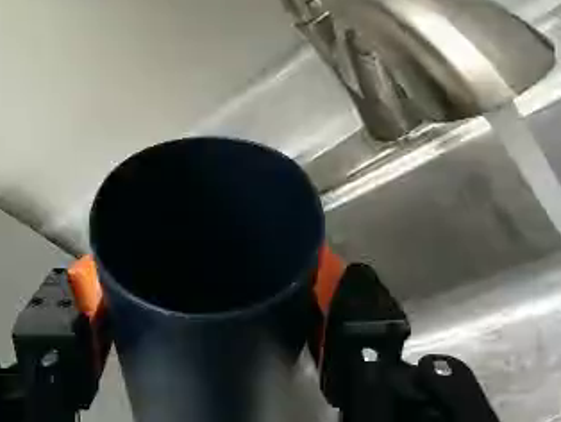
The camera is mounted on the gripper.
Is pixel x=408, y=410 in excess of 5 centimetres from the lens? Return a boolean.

true

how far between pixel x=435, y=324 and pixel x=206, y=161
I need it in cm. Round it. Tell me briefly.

roughly 44 centimetres

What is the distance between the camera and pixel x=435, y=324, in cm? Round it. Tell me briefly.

About 52 centimetres.

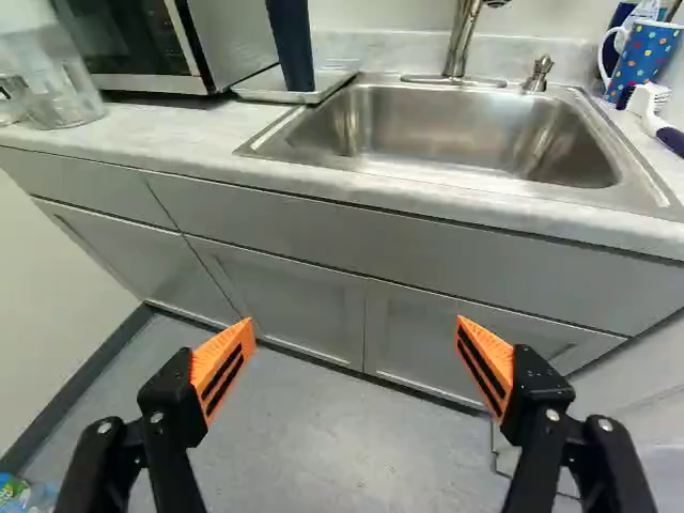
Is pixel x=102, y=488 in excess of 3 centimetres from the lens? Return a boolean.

true

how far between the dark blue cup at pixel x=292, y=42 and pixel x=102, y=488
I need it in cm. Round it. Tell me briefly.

roughly 71 centimetres

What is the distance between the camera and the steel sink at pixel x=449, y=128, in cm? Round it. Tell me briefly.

About 68 centimetres.

